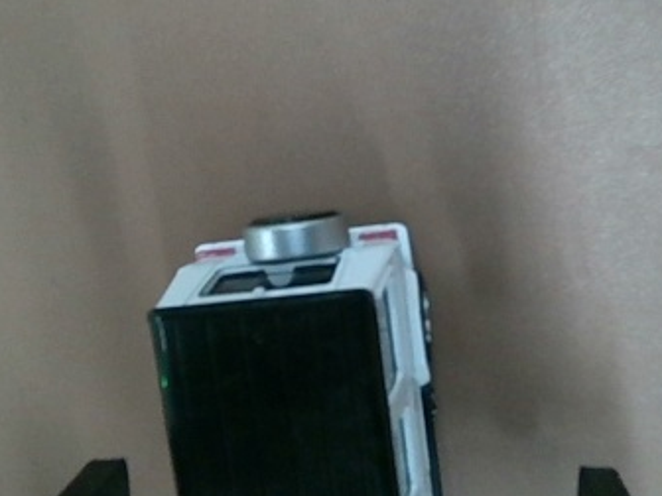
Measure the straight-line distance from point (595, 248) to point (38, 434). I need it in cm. 15.1 centimeters
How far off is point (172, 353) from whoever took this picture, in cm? 14.1 centimeters
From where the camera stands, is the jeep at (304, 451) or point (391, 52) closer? the jeep at (304, 451)
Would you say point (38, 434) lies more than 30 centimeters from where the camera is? no
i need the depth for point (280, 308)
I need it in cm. 13.6 centimeters
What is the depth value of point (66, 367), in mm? 206 millimeters
